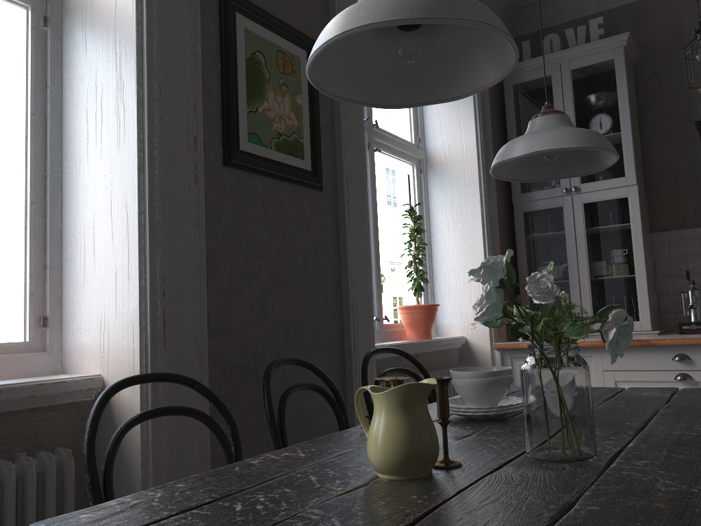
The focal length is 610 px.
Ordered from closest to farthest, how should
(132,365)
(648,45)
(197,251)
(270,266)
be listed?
(132,365), (197,251), (270,266), (648,45)

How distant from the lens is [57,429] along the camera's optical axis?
164 centimetres

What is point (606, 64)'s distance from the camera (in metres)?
3.91

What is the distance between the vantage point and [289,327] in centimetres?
216

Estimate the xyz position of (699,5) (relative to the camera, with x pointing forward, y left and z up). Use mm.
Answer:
(3995, -2130, 1698)

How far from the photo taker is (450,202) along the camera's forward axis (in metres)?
3.94

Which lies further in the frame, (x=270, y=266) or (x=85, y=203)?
(x=270, y=266)

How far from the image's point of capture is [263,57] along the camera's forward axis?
7.12 feet

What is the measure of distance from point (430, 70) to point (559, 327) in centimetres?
58

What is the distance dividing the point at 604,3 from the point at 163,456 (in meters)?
4.20

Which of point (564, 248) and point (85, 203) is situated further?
point (564, 248)

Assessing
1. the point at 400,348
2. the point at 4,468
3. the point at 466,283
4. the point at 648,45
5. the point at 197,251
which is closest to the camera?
the point at 4,468

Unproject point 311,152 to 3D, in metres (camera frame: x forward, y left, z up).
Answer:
(2.35, 0.25, 0.43)

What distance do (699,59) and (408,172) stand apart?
8949 millimetres

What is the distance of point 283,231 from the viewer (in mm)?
2185

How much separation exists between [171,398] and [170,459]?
16 cm

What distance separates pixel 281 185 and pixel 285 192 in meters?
0.03

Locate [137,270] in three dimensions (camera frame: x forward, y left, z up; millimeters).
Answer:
(1653, 653, -20)

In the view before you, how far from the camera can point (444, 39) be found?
45.8 inches

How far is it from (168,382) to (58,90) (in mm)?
1038

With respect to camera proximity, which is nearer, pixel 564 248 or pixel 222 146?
pixel 222 146

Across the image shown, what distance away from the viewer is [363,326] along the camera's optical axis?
2515 mm

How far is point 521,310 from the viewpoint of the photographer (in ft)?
4.19
